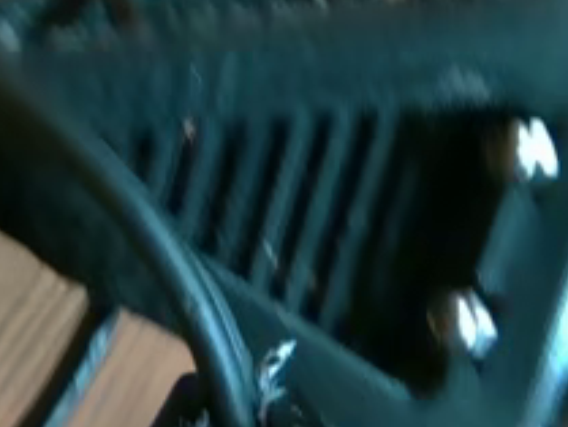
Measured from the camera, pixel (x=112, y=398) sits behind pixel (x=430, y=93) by 11.2 in.
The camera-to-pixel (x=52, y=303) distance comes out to 13.6 in.
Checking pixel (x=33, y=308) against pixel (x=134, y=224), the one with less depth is pixel (x=134, y=224).
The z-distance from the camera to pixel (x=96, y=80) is 3.6 in.
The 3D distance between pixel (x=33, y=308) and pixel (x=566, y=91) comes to 10.8 in.
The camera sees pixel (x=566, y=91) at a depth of 3.8 in.
